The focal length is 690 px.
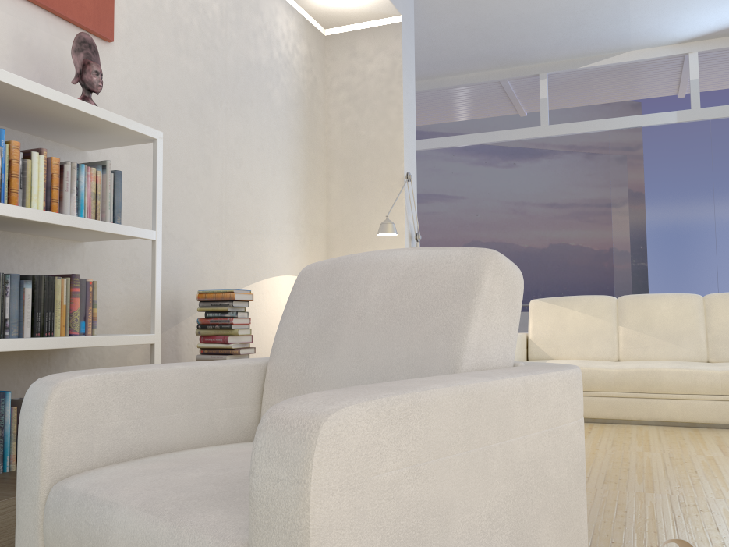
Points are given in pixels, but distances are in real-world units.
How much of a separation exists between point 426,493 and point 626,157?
724cm

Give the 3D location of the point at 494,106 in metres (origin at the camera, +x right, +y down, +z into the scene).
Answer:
(1.73, -2.21, 9.20)

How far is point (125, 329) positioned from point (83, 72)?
1.30 metres

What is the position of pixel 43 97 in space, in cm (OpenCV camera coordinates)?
(-119, -65, 253)

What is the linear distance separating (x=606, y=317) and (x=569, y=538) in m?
3.96

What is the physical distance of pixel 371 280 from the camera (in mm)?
1687

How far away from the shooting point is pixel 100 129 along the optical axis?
117 inches

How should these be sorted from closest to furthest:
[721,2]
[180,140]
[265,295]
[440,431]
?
[440,431] < [180,140] < [265,295] < [721,2]

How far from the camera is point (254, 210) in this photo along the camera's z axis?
15.8ft

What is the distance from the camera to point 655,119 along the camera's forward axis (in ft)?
24.5

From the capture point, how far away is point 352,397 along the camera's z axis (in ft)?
3.23

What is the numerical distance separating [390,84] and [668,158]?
135 inches

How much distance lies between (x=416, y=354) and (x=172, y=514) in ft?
2.01

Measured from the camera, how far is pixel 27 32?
3037 millimetres

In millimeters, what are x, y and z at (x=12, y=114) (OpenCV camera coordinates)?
(-1407, -635, 2733)

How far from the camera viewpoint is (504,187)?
1330cm

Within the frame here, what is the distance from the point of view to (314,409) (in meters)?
0.94

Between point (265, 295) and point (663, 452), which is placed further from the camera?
point (265, 295)

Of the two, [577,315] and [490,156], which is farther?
[490,156]

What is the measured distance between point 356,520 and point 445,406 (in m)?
0.25

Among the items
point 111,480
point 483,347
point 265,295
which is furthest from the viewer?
point 265,295

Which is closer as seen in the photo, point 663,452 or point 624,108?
point 663,452

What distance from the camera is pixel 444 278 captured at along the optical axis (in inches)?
61.2
